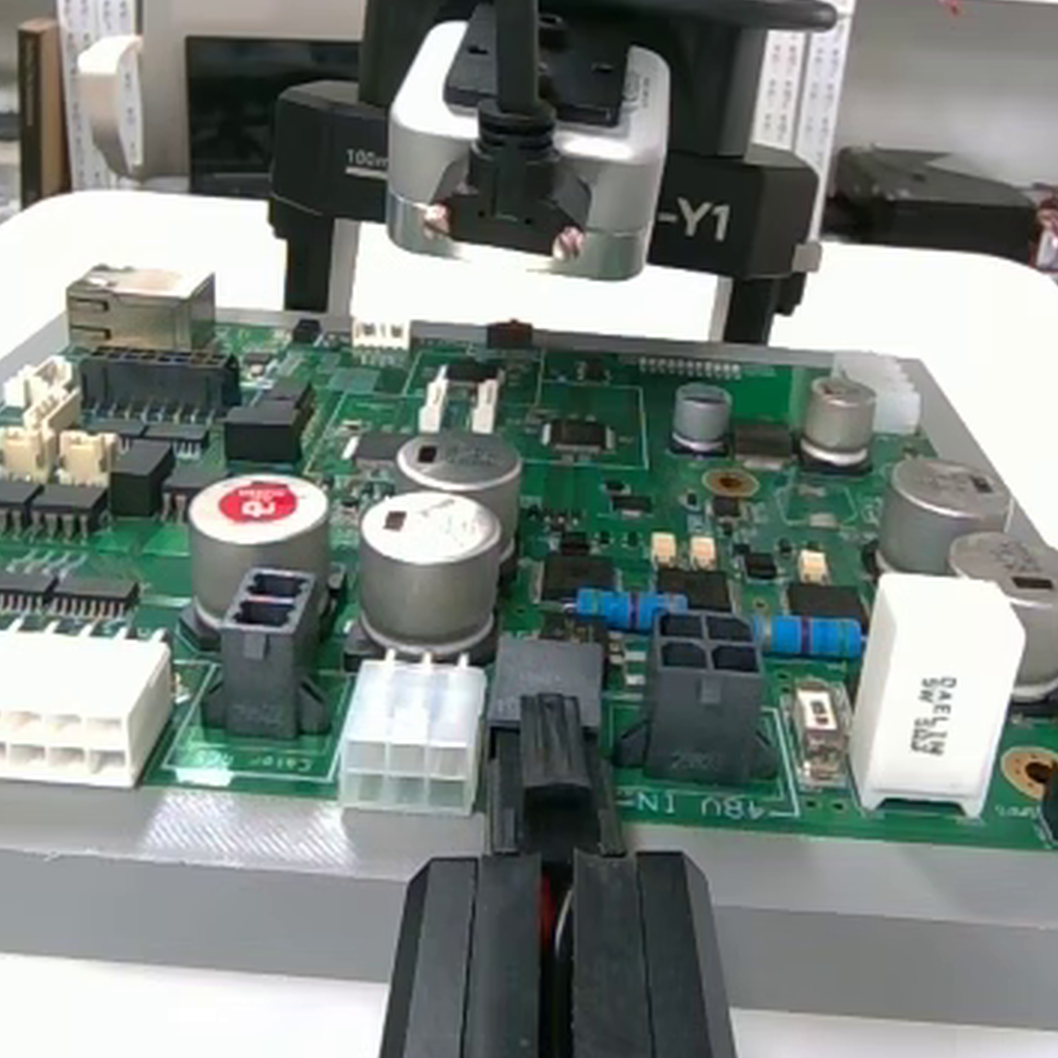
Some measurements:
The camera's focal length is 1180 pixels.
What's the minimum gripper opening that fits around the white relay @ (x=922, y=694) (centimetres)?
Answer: Roughly 1.6 cm.
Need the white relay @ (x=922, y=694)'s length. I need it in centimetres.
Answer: Roughly 2.5 cm.
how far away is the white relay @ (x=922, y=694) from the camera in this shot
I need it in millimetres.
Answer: Roughly 124 mm.
